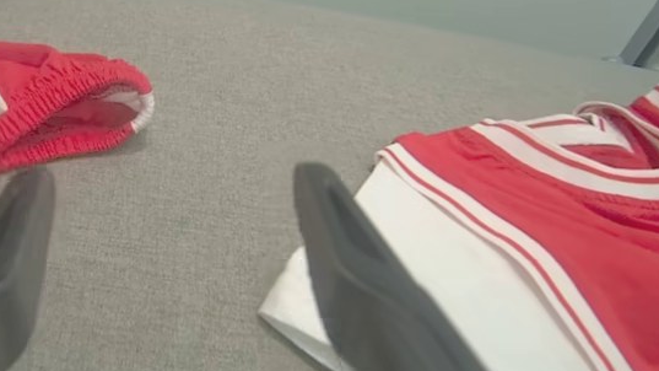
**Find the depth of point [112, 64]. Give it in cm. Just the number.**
26.1

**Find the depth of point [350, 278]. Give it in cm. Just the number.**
8.3

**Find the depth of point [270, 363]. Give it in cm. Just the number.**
22.8

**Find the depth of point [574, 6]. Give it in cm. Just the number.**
86.2

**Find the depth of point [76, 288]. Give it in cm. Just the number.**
21.9

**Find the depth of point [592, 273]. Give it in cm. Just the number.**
28.9

